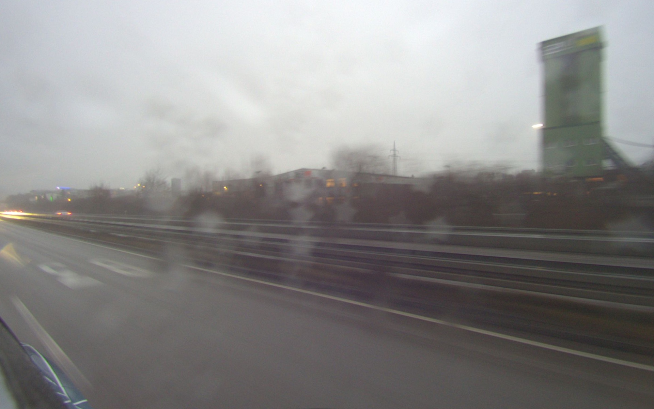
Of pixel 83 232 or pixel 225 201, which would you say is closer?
pixel 83 232

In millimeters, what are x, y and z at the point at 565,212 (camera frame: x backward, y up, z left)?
(-16731, -451, -12016)

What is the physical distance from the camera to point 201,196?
44.5m

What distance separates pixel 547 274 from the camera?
180 inches

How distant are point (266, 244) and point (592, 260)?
22.7ft

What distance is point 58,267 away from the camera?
9516mm

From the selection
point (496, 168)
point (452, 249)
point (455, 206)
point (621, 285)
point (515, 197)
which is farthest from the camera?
point (496, 168)

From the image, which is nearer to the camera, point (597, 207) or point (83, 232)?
point (597, 207)

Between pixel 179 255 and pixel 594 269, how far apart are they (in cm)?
1055

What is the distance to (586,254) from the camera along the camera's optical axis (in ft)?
14.6

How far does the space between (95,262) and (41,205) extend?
25.8 ft

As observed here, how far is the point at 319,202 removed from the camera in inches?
1051

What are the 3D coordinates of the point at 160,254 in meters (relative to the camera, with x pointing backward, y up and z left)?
(-11.84, -1.73, 5.63)

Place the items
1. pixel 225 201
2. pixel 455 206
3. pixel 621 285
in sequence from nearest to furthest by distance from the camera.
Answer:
pixel 621 285, pixel 455 206, pixel 225 201

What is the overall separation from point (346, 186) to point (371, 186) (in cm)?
198

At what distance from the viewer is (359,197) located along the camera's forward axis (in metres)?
28.3

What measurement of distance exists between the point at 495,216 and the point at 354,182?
10.9 meters

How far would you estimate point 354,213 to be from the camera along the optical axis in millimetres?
24474

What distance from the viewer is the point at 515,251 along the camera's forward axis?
5.03 metres

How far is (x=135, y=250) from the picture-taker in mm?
13252

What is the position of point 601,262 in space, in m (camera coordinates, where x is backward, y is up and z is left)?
(-4.64, -0.79, -3.81)

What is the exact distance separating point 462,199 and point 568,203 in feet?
15.9

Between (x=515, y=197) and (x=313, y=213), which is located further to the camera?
(x=313, y=213)
